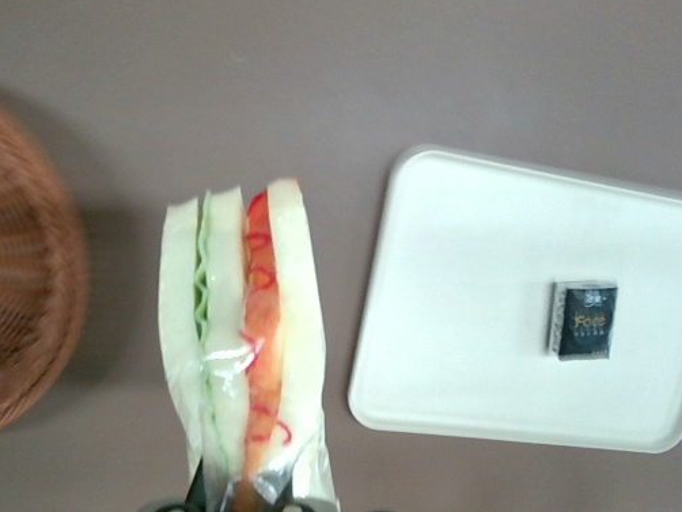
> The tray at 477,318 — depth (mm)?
Depth: 510 millimeters.
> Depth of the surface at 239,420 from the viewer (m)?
Close to 0.13 meters.
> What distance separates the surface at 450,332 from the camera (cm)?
About 51 centimeters.
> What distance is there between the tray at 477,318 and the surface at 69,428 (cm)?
They're about 39 centimeters apart.
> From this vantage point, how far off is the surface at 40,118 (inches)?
Close to 16 inches.
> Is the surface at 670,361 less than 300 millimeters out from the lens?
No.
